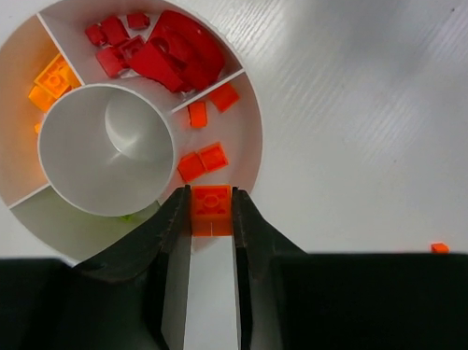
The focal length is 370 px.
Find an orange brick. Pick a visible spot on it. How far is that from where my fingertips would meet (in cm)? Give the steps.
Where the fingertips would meet: at (211, 196), depth ≈ 14.9 cm
Orange brick: at (211, 201), depth ≈ 14.4 cm
Forward = object depth − fingertip depth = 14.4 − 14.9 = -0.5 cm
Right of the fingertips ≈ 0.0 cm
Down from the fingertips ≈ 0.1 cm
Distance = √(forward² + right² + down²) = √((-0.5)² + 0.0² + 0.1²) = 0.5 cm
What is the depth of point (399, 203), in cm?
29.7
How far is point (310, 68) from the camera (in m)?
0.27
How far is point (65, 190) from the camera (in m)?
0.17
